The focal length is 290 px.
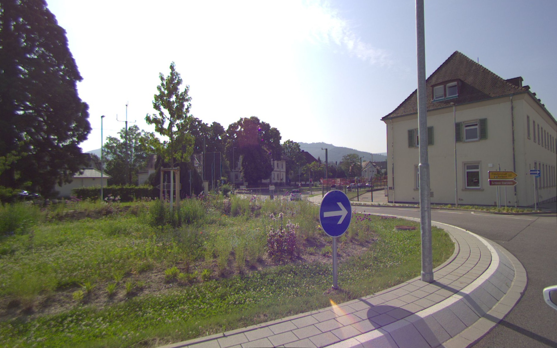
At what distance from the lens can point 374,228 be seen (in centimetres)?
934

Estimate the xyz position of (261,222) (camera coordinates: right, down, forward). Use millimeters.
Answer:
(-590, 1359, 8753)

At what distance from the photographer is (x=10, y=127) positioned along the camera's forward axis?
2704 cm

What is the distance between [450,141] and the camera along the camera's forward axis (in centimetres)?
2593

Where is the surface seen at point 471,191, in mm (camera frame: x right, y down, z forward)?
(16535, 1282, 24728)

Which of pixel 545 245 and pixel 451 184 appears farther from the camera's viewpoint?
pixel 451 184

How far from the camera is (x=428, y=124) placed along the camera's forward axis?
89.3 feet

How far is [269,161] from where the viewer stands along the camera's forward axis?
76.0m

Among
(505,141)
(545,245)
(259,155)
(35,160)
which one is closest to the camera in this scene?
(545,245)

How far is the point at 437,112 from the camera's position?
26773 mm

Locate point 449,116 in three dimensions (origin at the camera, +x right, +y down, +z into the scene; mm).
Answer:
(15356, -5208, 26024)

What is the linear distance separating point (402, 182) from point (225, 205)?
850 inches

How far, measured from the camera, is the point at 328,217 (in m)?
3.73

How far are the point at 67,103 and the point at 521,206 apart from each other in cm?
3972

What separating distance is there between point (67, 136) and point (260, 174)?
4400cm

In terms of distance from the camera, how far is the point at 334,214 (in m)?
3.80

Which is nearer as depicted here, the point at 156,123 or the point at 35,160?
the point at 156,123

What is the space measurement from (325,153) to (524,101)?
51119 millimetres

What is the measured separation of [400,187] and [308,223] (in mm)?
25108

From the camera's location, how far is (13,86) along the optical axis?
26.4m

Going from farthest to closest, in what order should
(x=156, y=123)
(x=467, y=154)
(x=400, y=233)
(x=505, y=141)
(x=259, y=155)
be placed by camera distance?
(x=259, y=155) → (x=467, y=154) → (x=505, y=141) → (x=156, y=123) → (x=400, y=233)

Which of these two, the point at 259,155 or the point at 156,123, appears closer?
the point at 156,123

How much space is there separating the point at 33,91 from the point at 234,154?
46.5 metres
